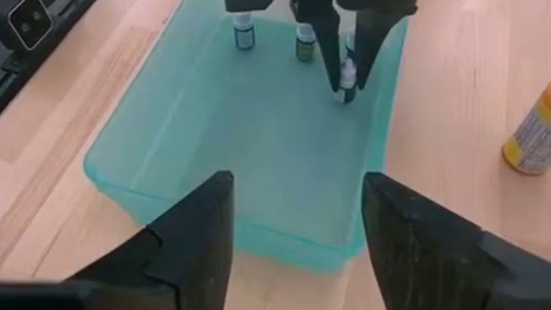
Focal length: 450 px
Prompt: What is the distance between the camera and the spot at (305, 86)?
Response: The spot at (305, 86) sits about 402 mm away.

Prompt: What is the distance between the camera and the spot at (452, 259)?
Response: The spot at (452, 259) sits about 68 mm away.

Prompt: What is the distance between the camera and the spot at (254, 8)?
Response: The spot at (254, 8) sits about 306 mm away.

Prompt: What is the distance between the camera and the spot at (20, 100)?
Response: The spot at (20, 100) sits about 397 mm away.

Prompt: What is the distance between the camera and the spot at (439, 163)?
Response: The spot at (439, 163) sits about 360 mm away.

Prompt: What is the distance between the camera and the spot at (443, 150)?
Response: The spot at (443, 150) sits about 367 mm away.

